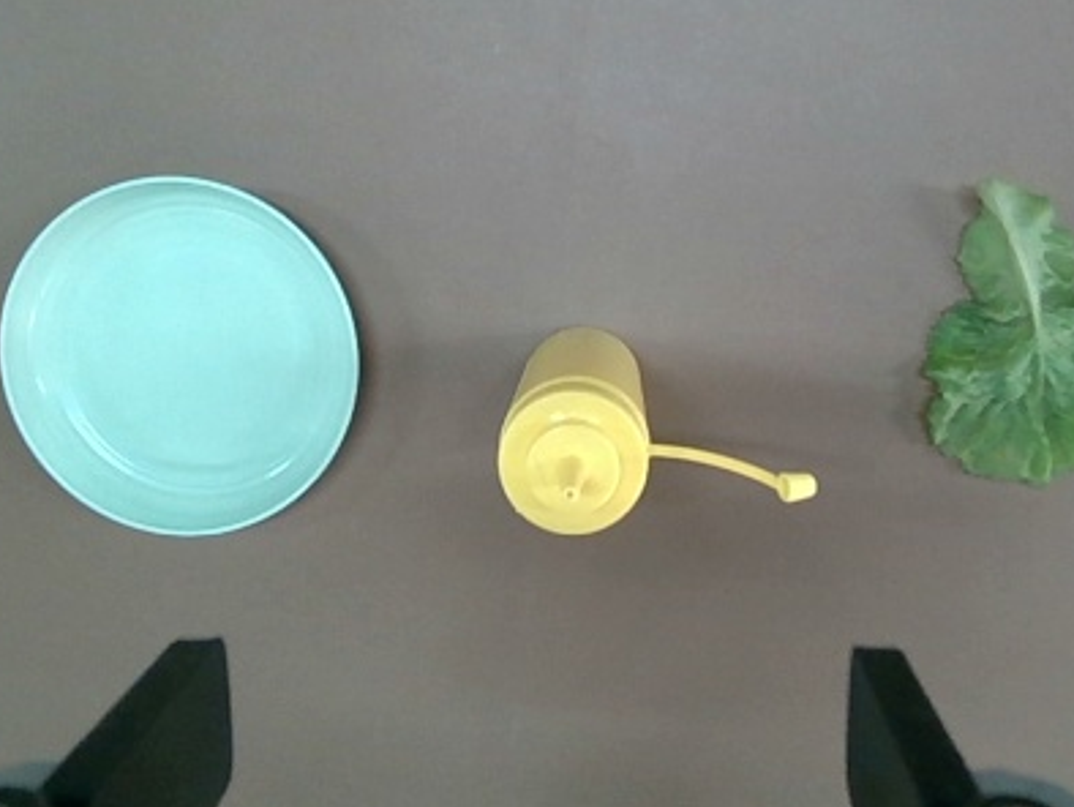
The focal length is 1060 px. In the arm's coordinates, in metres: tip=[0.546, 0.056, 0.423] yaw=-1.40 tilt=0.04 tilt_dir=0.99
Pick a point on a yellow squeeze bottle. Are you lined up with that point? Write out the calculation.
Yellow squeeze bottle: at (573, 445)
Going straight down, the gripper lands at: (618, 329)
Error right in the image ≈ -0.014 m
Error up in the image ≈ -0.026 m
Image right, in the arm's axes = (cos(yaw), sin(yaw)) = (cos(-1.40), sin(-1.40)) = (0.170, -0.985)
Image up, in the arm's axes = (-sin(yaw), cos(yaw)) = (0.985, 0.170)
Move = error right × image right + error up × image up = -0.014 × (0.170, -0.985) + (-0.026) × (0.985, 0.170) = (-0.028, 0.009) m
New position = tip + move = (0.546, 0.056) + (-0.028, 0.009) = (0.518, 0.065) m
Distance to move = √((-0.028)² + 0.009²) = 0.029 m
Lined up (within 0.02 m)? 0.029 ≥ 0.02, so no
